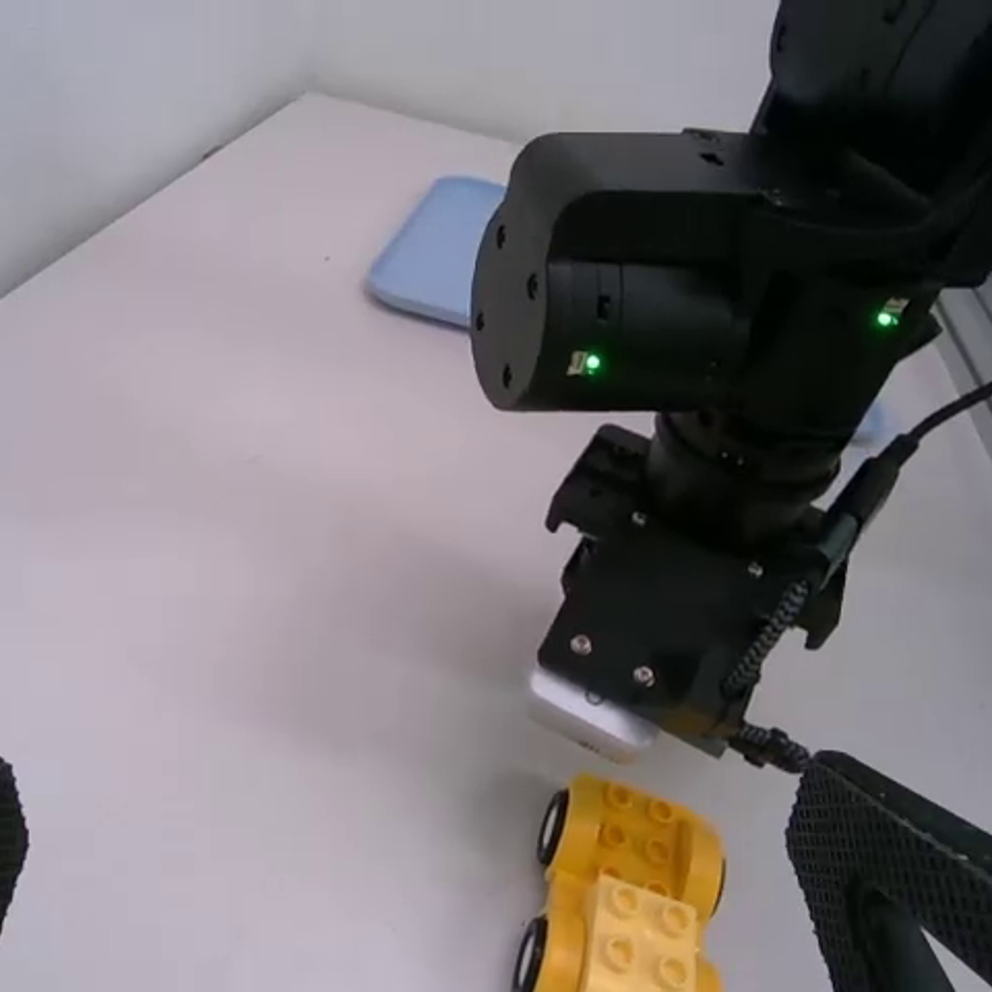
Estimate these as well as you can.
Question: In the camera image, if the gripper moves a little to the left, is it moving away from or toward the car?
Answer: Away from.

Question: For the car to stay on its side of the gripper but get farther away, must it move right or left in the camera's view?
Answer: Right.

